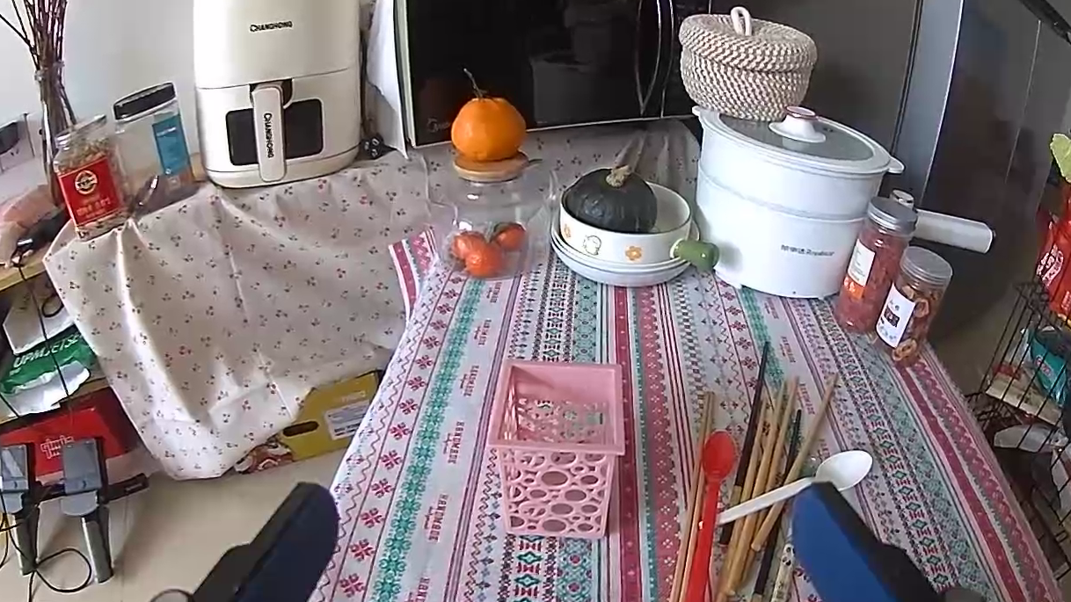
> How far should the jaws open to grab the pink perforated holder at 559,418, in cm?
around 7 cm
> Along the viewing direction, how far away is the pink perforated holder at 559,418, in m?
around 0.37 m
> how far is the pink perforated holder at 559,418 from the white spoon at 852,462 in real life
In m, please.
around 0.24 m
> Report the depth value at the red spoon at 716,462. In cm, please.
around 40 cm
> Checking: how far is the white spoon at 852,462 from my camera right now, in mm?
around 383 mm
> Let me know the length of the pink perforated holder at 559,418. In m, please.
around 0.12 m
